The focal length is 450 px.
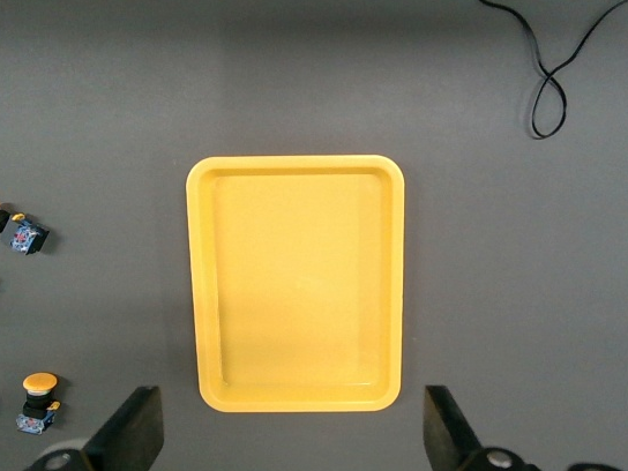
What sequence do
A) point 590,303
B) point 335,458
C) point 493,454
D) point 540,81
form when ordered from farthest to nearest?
point 335,458
point 590,303
point 540,81
point 493,454

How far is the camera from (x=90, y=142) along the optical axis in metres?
0.571

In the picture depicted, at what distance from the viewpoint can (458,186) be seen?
0.570 meters

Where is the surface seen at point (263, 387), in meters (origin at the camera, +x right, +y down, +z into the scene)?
(-0.069, 0.210, 0.612)

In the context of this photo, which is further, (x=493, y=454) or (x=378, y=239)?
(x=378, y=239)

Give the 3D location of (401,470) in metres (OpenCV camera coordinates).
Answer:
(0.125, 0.337, 0.631)

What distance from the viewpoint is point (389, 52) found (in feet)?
1.799

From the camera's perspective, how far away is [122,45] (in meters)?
0.553

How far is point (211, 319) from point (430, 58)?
42.8cm

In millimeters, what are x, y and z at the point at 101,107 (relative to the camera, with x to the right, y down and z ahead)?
(-269, -161, 564)

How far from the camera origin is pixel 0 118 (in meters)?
0.568

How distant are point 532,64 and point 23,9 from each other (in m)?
0.628

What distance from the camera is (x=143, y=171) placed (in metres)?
0.575

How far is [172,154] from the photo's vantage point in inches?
22.47

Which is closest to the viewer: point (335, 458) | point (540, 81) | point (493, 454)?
point (493, 454)

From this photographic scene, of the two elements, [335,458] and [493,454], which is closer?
[493,454]

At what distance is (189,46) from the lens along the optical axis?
1.809ft

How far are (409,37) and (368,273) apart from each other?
0.296m

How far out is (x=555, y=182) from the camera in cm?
56.8

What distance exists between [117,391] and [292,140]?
426mm

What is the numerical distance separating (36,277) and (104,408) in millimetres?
206

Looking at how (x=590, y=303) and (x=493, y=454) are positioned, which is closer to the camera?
(x=493, y=454)

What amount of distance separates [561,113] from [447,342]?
0.326 metres
